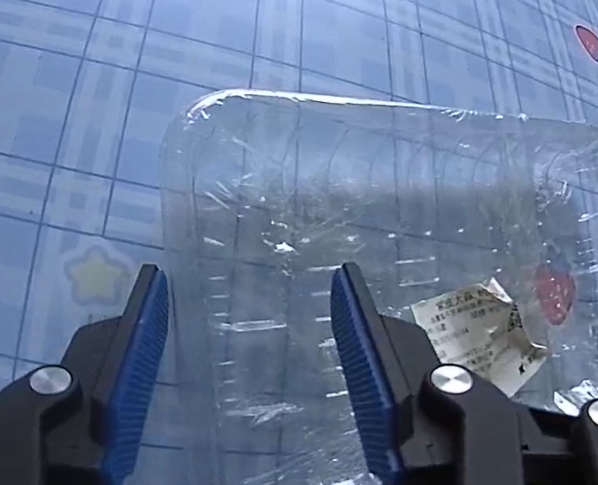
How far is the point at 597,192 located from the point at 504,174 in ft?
0.17

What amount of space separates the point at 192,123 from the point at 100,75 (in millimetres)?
30

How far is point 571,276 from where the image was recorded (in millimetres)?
190

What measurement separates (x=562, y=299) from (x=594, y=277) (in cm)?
2.2

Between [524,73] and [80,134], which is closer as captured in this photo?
[80,134]

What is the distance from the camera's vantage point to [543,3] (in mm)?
246

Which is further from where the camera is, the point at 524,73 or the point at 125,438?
the point at 524,73

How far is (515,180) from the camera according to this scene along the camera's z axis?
0.618ft

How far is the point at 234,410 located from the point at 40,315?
0.176 feet

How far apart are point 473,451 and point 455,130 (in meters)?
0.13

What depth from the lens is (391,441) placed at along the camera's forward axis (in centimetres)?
7.6

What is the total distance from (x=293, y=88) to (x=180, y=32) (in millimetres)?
40

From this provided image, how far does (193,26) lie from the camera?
154 millimetres

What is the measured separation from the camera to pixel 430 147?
0.577 feet

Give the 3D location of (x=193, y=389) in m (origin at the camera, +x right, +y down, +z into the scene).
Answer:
(-0.026, 0.037, 0.129)

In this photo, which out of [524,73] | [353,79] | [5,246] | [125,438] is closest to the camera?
[125,438]

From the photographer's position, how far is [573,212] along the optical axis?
0.20m

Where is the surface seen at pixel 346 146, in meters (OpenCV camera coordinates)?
(0.015, -0.029, 0.163)

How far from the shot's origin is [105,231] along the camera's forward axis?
0.13 m

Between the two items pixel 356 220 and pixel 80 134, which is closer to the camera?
pixel 80 134

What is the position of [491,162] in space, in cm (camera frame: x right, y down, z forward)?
(7.1, -2.7, 18.6)

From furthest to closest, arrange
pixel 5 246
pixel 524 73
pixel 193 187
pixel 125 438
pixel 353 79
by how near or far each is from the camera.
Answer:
pixel 524 73 > pixel 353 79 > pixel 193 187 > pixel 5 246 > pixel 125 438

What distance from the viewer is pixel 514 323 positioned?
0.16m
